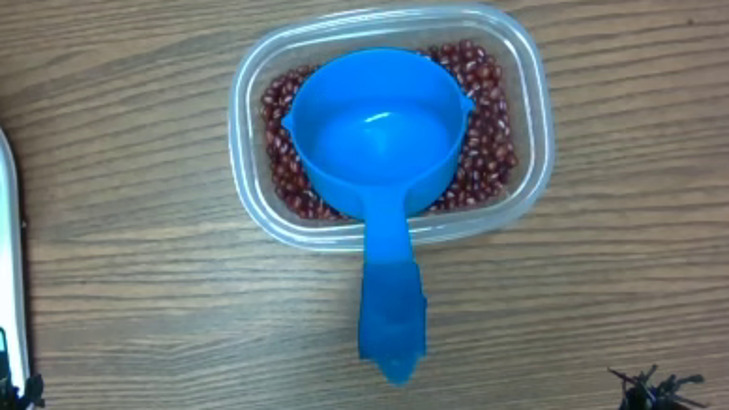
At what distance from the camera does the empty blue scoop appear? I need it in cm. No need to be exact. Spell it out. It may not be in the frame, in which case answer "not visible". Thirty-three centimetres
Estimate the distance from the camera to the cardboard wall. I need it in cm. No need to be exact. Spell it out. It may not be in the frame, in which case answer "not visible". not visible
